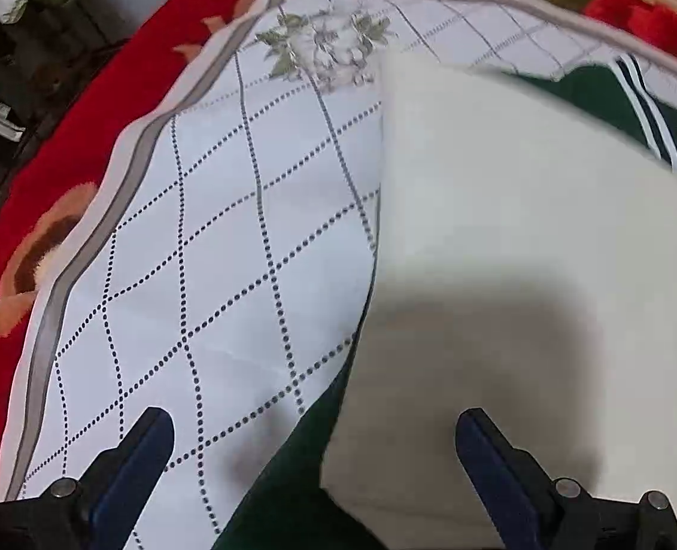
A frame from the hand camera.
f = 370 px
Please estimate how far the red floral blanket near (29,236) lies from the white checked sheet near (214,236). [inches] Best guess: 7.8 in.
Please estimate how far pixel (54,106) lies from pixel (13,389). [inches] Best guess: 61.6 in.
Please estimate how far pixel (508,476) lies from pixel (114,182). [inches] Best guess: 11.4 in.
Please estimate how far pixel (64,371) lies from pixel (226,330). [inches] Best guess: 4.7 in.
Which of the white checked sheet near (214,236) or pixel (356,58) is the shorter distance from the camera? It looks like the white checked sheet near (214,236) is nearer.
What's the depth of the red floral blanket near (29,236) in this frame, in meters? About 0.234 m from the camera.
